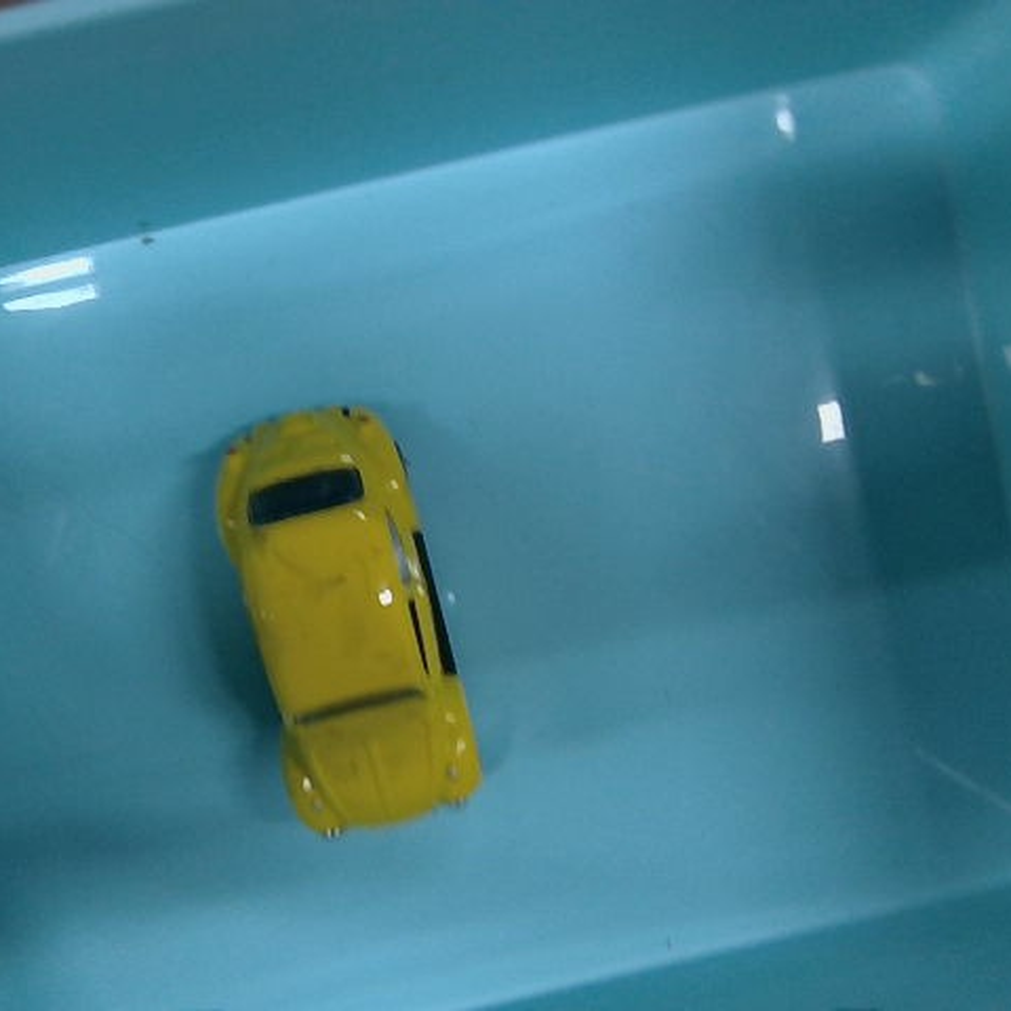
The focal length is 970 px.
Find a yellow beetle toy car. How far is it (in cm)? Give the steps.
Location: (321, 531)
Opposite edges: (290, 414), (396, 819)
Size in pixels = √((396 - 290)² + (819 - 414)²) = 419 px
Actual size ≈ 10.1 cm
Depth = focal length × actual size / size in pixels = 970 × 10.1 / 419 = 23.4 cm
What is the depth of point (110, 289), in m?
0.246
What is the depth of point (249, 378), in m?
0.247
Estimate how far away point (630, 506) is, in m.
0.250
